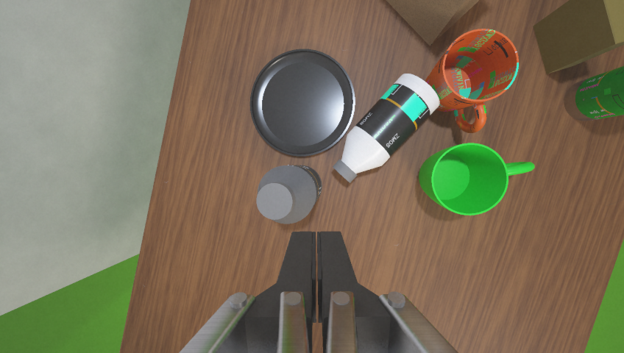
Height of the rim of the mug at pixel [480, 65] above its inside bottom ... 7 centimetres
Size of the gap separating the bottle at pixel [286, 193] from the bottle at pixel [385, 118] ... 2 centimetres
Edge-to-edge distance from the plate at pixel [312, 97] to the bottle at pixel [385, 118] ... 1 centimetre
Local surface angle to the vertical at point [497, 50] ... 4 deg
